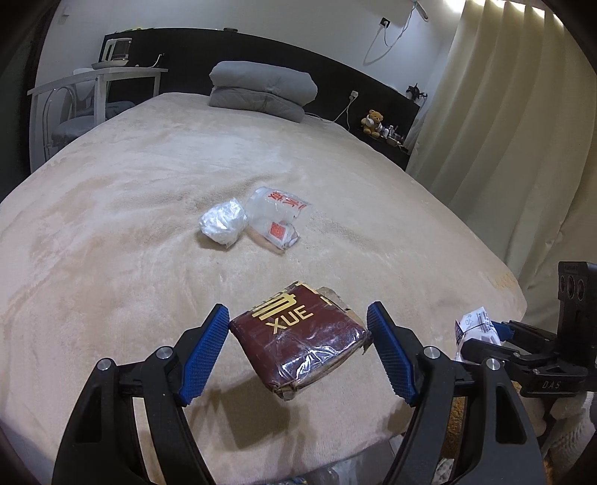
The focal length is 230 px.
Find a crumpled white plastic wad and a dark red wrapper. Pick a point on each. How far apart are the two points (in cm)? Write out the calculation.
Crumpled white plastic wad: pixel (223, 222), depth ≈ 26.0 cm
Dark red wrapper: pixel (298, 335), depth ≈ 9.5 cm
Gap across the image ≈ 11.3 cm
Depth gap = 26.0 − 9.5 = 16.5 cm
Distance = √(gap across the image² + depth gap²) = √(11.3² + 16.5²) = 20.0 cm
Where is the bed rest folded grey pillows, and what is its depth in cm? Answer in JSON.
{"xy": [261, 89], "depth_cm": 114.4}
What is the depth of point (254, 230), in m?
0.318
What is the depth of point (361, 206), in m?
0.493
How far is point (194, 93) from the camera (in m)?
1.344
